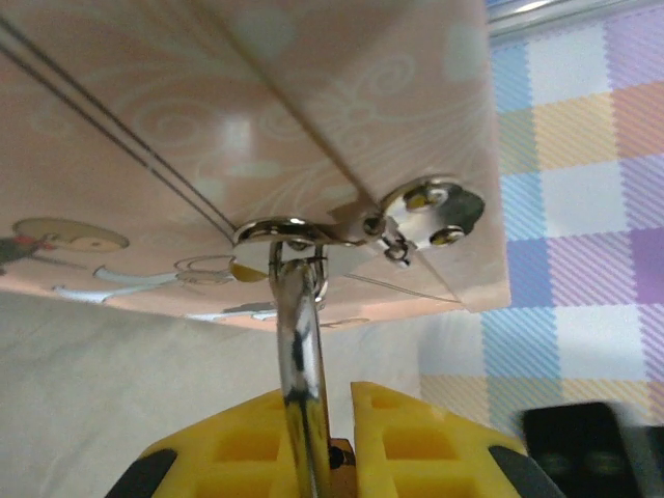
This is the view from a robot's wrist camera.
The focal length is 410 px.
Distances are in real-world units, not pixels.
how far apart the spot at (240,414) and the spot at (629,183)
A rough figure will do. -> 58 cm.
Report the depth value at the spot at (240,414). A rough figure will do. -> 7 cm.
Tell me how far into the scene the spot at (367,415) sits, measured from the camera. A rough figure will do. -> 7 cm.
